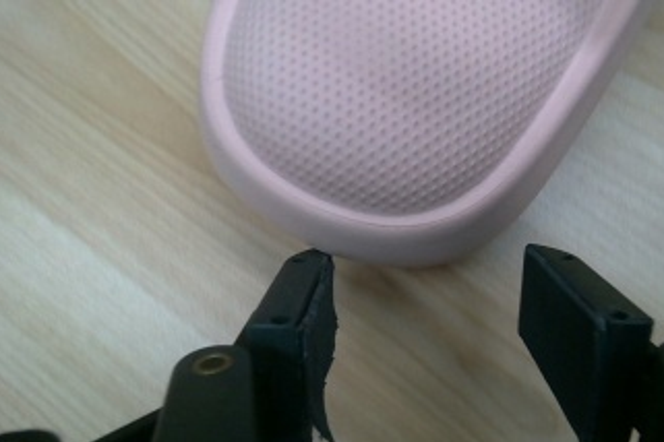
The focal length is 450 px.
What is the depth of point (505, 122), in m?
0.10
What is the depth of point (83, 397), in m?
0.12
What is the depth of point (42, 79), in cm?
12.7
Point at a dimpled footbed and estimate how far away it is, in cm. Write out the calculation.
Position in the image: (387, 91)
Edge pixels: (230, 108), (538, 108)
Apparent size = 538 - 230 = 308 px
True size: about 6.9 cm
Depth = focal length * true size / apparent size = 450 * 6.9 / 308 = 10.1 cm
